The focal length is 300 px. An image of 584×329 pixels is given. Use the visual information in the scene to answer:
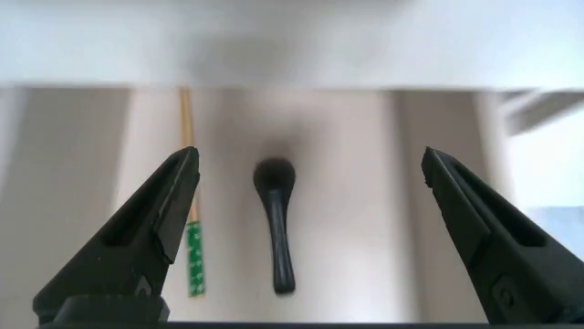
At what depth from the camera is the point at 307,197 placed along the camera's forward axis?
1.117ft

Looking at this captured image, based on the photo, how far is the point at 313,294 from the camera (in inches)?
12.33

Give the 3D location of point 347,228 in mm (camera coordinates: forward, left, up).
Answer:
(333, -64, -70)

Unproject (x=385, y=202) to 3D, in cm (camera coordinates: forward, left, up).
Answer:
(34.1, -11.0, -4.2)

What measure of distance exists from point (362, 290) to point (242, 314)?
0.129m

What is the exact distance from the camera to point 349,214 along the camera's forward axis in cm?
33.7

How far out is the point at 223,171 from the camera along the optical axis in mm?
345

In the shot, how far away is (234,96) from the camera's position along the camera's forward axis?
1.189 ft

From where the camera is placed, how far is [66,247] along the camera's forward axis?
0.857 ft

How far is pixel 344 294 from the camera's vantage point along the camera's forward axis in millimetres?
314

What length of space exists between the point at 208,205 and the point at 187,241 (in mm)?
44

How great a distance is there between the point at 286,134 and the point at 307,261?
0.147 metres

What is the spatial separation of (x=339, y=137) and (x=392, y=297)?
0.186m

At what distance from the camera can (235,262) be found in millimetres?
320

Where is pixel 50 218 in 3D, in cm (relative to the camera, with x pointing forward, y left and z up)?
(24.5, 19.9, -4.4)

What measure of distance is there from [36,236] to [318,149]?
27.4 cm

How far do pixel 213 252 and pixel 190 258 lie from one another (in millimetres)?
24

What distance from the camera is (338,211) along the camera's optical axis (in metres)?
0.338
